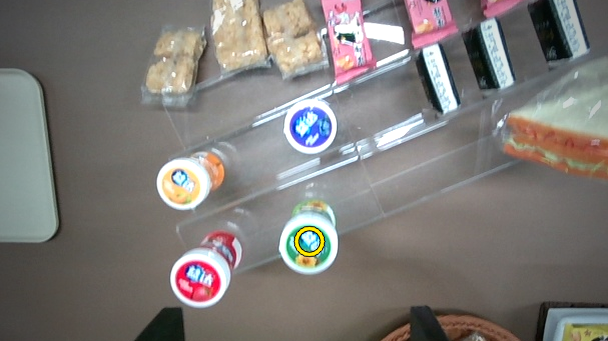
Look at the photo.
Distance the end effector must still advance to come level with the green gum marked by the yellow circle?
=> 0.206 m.
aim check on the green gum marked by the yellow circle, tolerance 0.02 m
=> No.
